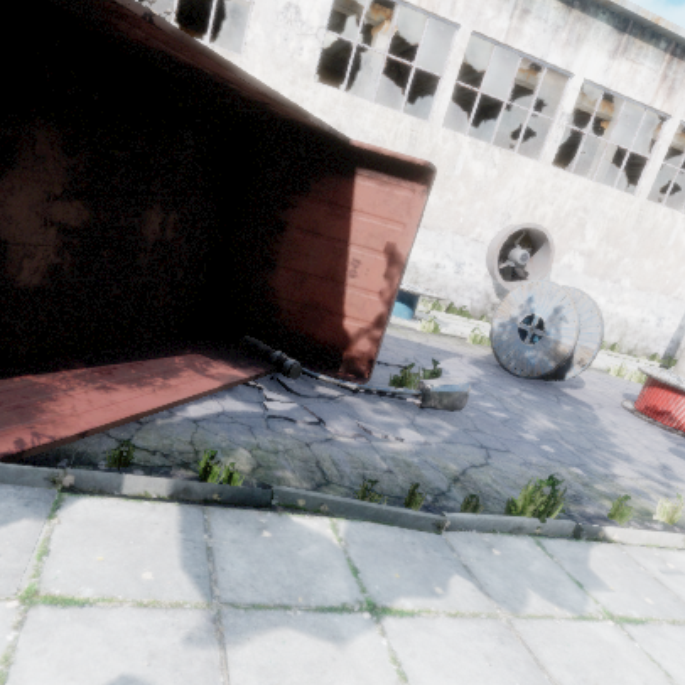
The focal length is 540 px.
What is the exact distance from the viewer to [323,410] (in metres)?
6.41

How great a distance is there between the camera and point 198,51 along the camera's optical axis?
4.00 m

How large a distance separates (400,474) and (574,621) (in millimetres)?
1985

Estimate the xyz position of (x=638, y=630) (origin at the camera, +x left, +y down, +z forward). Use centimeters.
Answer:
(-218, 214, 404)

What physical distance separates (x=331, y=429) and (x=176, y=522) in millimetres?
2581

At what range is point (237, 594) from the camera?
3.13 meters

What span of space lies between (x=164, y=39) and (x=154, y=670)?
13.2 feet

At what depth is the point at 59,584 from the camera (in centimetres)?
279

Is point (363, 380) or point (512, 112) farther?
point (512, 112)

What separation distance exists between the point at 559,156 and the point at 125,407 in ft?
131

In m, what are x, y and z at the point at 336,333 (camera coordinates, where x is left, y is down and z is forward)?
(0.11, -0.11, 7.76)

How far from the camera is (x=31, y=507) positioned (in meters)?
3.24

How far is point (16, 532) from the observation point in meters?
3.01

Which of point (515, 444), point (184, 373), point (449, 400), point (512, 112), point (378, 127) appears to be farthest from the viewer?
point (512, 112)

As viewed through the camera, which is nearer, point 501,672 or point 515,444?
point 501,672

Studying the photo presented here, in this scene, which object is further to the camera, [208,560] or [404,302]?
[404,302]

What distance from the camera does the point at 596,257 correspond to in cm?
1978

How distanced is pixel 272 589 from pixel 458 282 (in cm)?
1613

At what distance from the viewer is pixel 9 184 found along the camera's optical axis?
438 cm

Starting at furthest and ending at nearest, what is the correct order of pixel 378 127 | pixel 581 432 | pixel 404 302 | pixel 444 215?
pixel 444 215
pixel 378 127
pixel 404 302
pixel 581 432

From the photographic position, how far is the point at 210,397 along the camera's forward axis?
590 centimetres

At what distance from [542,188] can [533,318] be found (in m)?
8.12

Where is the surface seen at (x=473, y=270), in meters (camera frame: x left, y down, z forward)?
(-4.29, -2.32, 18.48)
